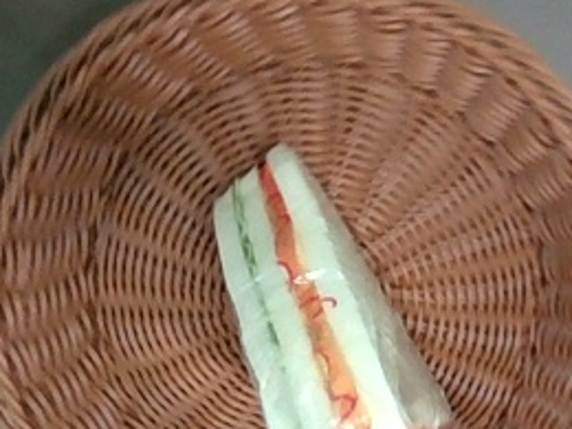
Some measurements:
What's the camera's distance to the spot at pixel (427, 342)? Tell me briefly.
Somewhere near 401 millimeters.
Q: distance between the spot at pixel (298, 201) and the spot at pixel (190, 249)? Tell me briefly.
Looks like 77 millimeters.
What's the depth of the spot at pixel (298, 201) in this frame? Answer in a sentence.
I'd say 358 millimeters.
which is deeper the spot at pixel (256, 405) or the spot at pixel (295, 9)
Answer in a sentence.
The spot at pixel (256, 405) is further away.
